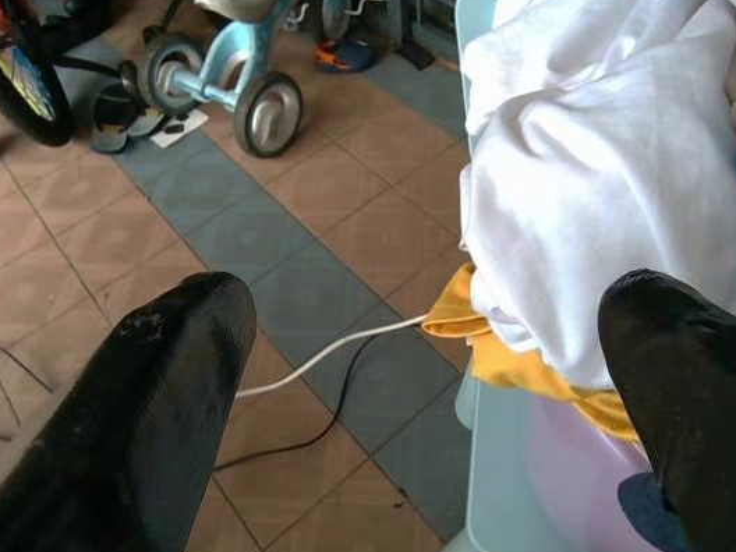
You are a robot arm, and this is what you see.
I want to know how far point column 351, row 421 is from the camera.
[A] 50.3 cm
[B] 143.0 cm
[C] 84.8 cm
Answer: C
What's the distance from my viewpoint to point column 520, row 357?
[A] 21.0 cm
[B] 61.7 cm
[C] 36.0 cm
Answer: A
For this image, determine the depth of point column 35, row 165.
[A] 177.8 cm
[B] 117.4 cm
[C] 269.3 cm
[D] 407.8 cm
Answer: B
What's the as-the-crow-flies distance from point column 374, row 489 to point column 35, row 165?
[A] 95.4 cm
[B] 47.0 cm
[C] 23.1 cm
[D] 193.9 cm
Answer: A
Quick one: depth of point column 293, row 397?
[A] 46.9 cm
[B] 87.3 cm
Answer: B
What depth does the camera see point column 218, row 253 at?
[A] 397.3 cm
[B] 786.2 cm
[C] 101.4 cm
[D] 200.7 cm
Answer: C
Q: distance between point column 520, row 357 and point column 351, row 421?
[A] 42.1 cm
[B] 67.0 cm
Answer: B
From the camera, how far is point column 374, row 489?
[A] 138.4 cm
[B] 80.0 cm
[C] 239.5 cm
[D] 46.2 cm
Answer: B
